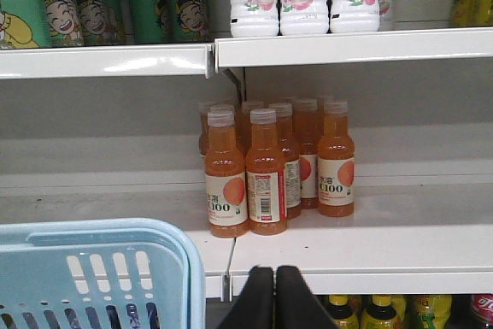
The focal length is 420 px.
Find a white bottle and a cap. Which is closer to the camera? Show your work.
White bottle: pixel (255, 19), depth: about 53.7 cm
Cap: pixel (261, 115), depth: about 63.1 cm
Comparison: 53.7 < 63.1
Closer: white bottle
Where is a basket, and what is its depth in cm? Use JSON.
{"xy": [103, 296], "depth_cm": 34.3}
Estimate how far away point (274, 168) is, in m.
0.645
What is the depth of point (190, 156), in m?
0.876
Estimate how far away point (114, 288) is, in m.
0.341
